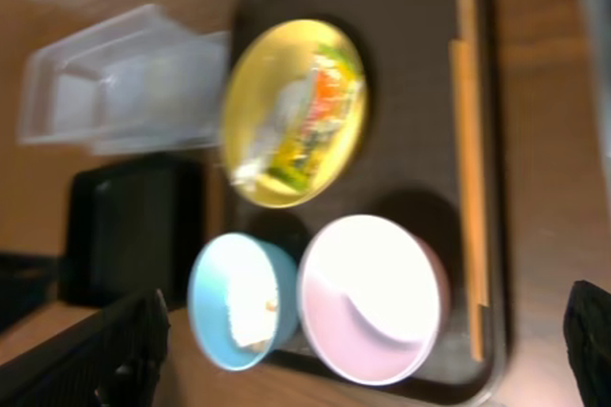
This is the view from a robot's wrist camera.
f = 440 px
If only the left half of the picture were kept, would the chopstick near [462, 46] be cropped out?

yes

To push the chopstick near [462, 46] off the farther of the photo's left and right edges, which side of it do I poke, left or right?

right

